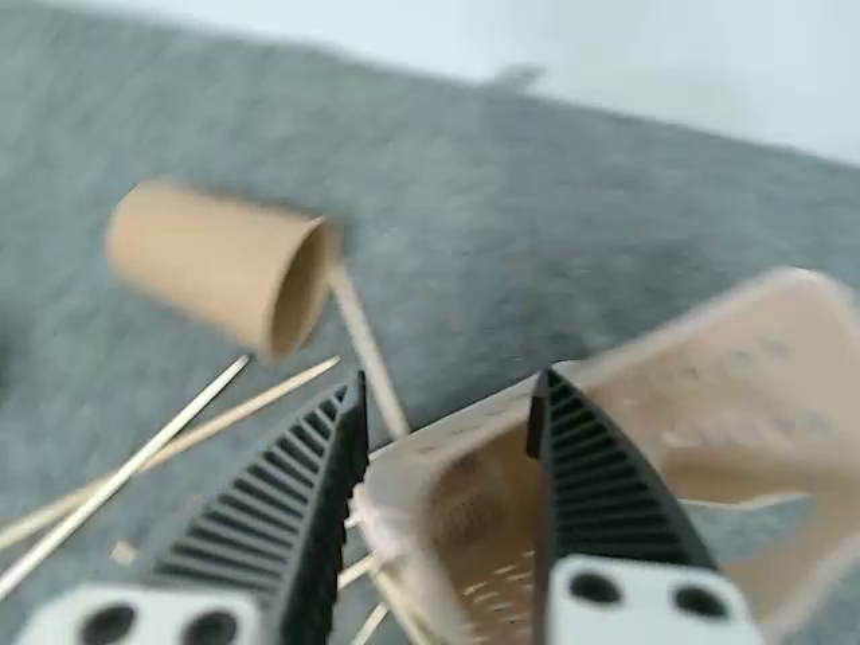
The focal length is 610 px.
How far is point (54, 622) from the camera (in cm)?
6.9
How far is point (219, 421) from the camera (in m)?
0.303
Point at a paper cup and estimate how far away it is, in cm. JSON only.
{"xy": [222, 262], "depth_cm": 26.8}
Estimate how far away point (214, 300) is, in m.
0.273
